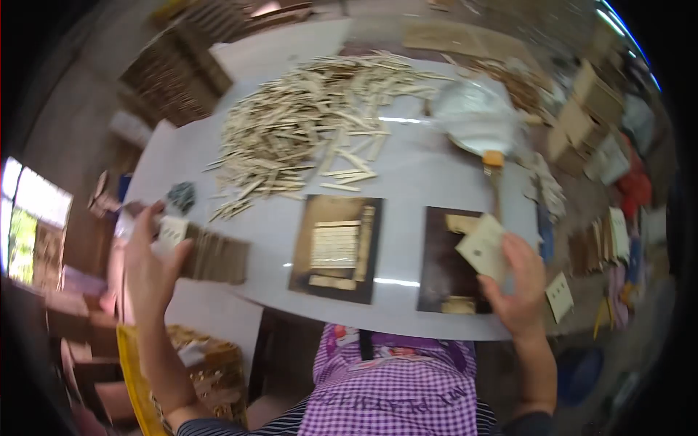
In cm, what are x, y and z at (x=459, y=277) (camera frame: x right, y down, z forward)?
(19.8, 9.3, 33.3)

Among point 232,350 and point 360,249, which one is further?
point 232,350

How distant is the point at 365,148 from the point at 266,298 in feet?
1.220

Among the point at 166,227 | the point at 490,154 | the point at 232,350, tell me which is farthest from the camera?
the point at 232,350

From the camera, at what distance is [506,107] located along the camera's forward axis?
36.0 centimetres

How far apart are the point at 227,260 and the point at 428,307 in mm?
371

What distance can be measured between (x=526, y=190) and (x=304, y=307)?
52.5cm

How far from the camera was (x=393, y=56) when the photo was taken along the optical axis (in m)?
0.549

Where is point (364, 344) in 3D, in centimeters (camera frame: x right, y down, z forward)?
(4.1, 23.5, 38.4)

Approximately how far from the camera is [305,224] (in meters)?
0.431

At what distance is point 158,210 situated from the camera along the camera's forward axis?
1.705 feet

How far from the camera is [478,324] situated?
1.019 feet

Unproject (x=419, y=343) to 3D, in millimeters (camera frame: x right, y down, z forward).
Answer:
(154, 243, 386)

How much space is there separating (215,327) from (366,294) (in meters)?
0.635

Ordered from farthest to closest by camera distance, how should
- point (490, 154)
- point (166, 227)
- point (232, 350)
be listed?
1. point (232, 350)
2. point (490, 154)
3. point (166, 227)

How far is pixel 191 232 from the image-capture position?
29.1cm

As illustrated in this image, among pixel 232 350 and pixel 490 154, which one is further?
pixel 232 350

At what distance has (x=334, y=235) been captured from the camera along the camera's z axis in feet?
1.352

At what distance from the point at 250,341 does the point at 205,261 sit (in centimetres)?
44.6

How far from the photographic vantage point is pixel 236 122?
555mm

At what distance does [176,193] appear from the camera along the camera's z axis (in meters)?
0.543

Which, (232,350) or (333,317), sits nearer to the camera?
(333,317)

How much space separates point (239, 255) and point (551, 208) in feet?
2.198
